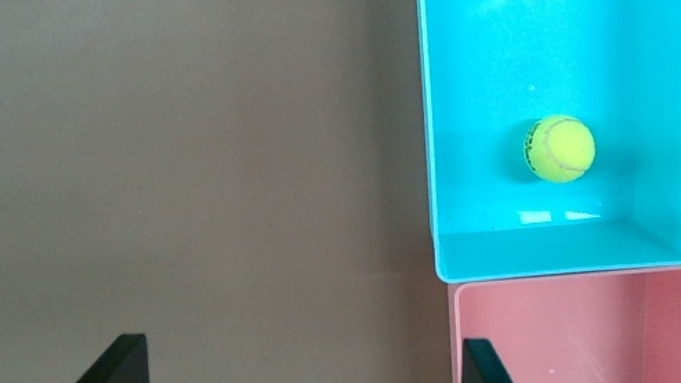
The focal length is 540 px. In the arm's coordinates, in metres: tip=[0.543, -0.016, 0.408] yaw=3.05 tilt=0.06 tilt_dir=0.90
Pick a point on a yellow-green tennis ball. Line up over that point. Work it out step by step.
Yellow-green tennis ball: at (560, 147)
Spot straight below the gripper: (342, 150)
Gap right in the image: about 0.207 m
Gap up in the image: about 0.009 m
Image right, in the arm's axes = (cos(yaw), sin(yaw)) = (cos(3.05), sin(3.05)) = (-0.996, 0.091)
Image up, in the arm's axes = (-sin(yaw), cos(yaw)) = (-0.091, -0.996)
Move = gap right * image right + gap up * image up = 0.207 * (-0.996, 0.091) + 0.009 * (-0.091, -0.996) = (-0.207, 0.010) m
Target = tip + move = (0.543, -0.016) + (-0.207, 0.010) = (0.336, -0.006) m
Distance to move = sqrt((-0.207)^2 + 0.010^2) = 0.207 m
Lined up before moving (within 0.02 m)? 0.207 >= 0.02, so no
